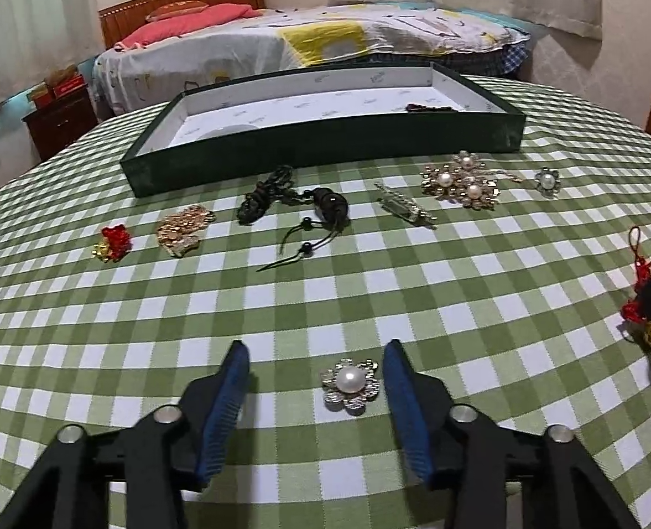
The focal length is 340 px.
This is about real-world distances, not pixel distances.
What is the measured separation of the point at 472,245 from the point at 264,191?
0.13 meters

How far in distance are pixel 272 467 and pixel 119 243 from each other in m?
0.16

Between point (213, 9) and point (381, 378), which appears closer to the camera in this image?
point (381, 378)

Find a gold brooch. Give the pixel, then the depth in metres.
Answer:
(182, 230), 0.197 metres

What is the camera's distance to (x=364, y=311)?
147 mm

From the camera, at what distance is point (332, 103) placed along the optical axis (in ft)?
1.16

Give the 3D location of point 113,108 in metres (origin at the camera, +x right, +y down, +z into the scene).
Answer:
(-1.218, -0.904, 1.537)

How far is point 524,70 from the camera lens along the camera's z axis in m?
1.32

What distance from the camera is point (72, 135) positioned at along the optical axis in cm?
155.3

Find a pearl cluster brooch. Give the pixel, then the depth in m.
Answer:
[464,180], 0.198 m

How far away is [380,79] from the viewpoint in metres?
0.39

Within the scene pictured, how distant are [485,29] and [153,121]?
1415 millimetres

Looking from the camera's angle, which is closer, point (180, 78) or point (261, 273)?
point (261, 273)

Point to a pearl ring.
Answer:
(547, 180)

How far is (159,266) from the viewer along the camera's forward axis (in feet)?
0.58

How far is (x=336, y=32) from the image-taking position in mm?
581

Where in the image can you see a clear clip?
(405,204)

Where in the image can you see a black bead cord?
(331, 208)

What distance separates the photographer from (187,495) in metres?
0.09

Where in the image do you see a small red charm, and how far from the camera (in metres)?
[113,241], 0.185 metres

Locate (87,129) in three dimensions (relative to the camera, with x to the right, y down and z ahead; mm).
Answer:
(-1468, -837, 1610)

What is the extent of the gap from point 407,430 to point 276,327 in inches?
3.11

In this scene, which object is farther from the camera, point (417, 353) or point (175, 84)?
point (175, 84)
